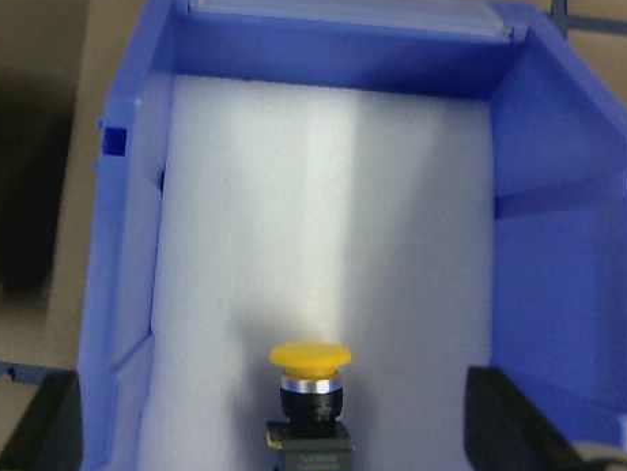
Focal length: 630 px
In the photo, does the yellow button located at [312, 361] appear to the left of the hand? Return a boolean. false
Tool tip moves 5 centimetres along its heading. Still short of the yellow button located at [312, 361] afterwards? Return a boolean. true
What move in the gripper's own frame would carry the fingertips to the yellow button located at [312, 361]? right 2.8 centimetres, down 5.0 centimetres, forward 12.5 centimetres
